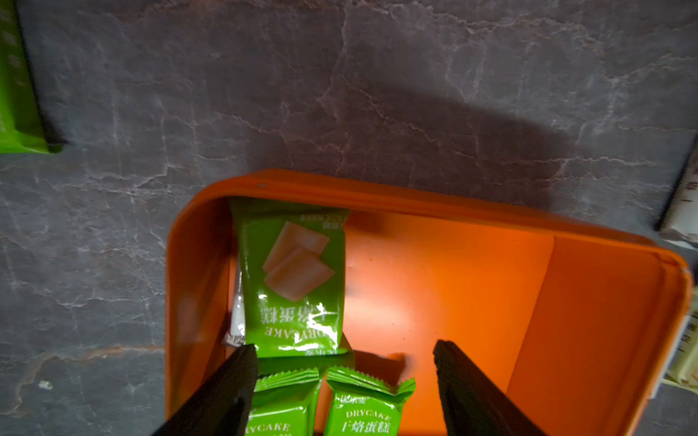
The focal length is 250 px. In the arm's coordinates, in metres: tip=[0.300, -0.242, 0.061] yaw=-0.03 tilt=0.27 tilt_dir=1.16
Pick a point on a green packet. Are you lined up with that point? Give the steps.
Green packet: pixel (366, 402)
Going straight down, the gripper lands at: (342, 324)
Error right in the image: about 0.015 m
Error up in the image: about -0.058 m
Image right, in the arm's axes = (cos(yaw), sin(yaw)) = (cos(-0.03), sin(-0.03)) = (1.000, -0.030)
Image up, in the arm's axes = (-sin(yaw), cos(yaw)) = (0.030, 1.000)
Move = error right * image right + error up * image up = 0.015 * (1.000, -0.030) + (-0.058) * (0.030, 1.000) = (0.013, -0.058) m
Goal = tip + move = (0.300, -0.242) + (0.013, -0.058) = (0.313, -0.300) m
Length of the move = sqrt(0.013^2 + (-0.058)^2) = 0.059 m
Lined up (within 0.02 m)? 0.059 >= 0.02, so no
